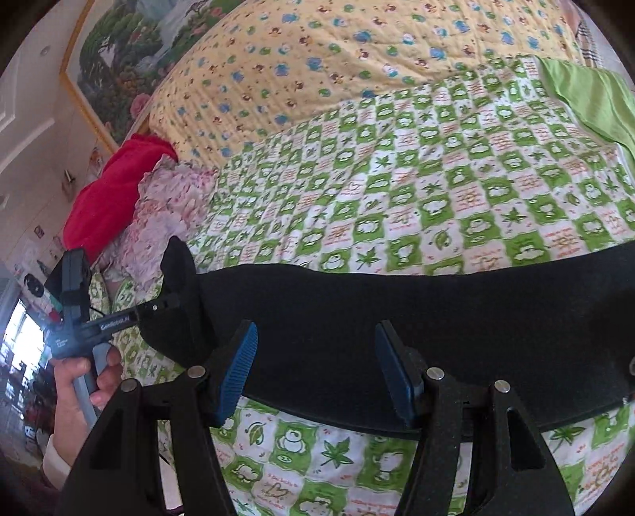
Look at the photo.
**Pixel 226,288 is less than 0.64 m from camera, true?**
yes

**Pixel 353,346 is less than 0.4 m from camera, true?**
yes

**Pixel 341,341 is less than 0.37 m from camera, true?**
yes

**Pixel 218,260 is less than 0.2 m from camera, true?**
no

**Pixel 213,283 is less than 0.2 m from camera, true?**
no

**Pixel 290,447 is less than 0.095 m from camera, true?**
no

